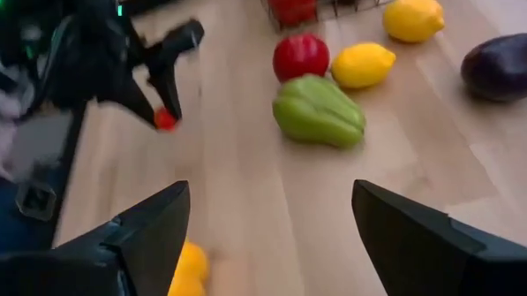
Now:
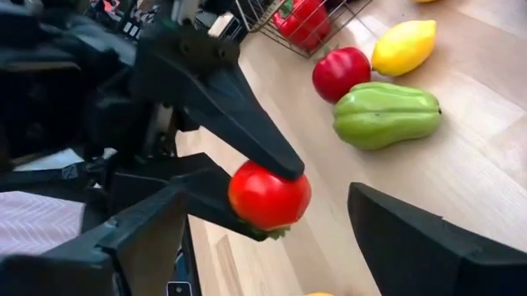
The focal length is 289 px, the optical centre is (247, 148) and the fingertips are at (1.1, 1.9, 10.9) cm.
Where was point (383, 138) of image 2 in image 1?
[309, 132]
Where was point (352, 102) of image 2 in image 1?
[299, 88]
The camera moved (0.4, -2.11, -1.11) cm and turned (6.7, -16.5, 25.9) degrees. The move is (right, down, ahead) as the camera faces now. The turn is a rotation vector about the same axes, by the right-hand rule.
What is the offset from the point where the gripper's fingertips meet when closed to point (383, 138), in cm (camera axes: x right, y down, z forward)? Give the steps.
Match in image 1: (309, 132)
Lens distortion: small
Without the rotation = (309, 132) rotated by (-6.7, 16.5, -25.9) degrees = (394, 117)
Parallax in y = 117 - 138 = -21 px
Pixels from centre = 117 - 148 = -31 px
Depth = (focal length · move down - pixels from centre · move ahead) / parallax = (289 · (-2.11) - (-31) · (-1.11)) / (-21) = (-609.79 - 34.41) / (-21) = -644.2 / (-21) = 30.7 cm
Right of the camera ≈ 14.6 cm
Down from the camera ≈ -1.0 cm
From the fingertips = (right, down, depth) - fingertips = (14.6, -1.0, 30.7) - (1.1, 1.9, 10.9) = (13.5, -2.9, 19.8) cm
Would closing now pinch that exact spot? no
